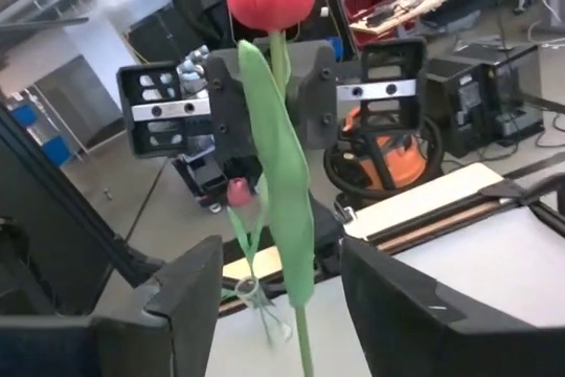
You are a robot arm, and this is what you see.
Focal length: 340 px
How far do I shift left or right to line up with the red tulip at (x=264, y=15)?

Left: 7 mm

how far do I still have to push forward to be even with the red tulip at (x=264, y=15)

Around 34 mm

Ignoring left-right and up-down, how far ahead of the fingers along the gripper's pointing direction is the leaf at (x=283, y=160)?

Around 6 mm

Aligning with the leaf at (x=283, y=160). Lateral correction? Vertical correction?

Left: 1 mm; up: 28 mm

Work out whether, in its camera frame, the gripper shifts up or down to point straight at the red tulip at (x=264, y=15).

Up

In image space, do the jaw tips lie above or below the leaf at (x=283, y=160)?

Below

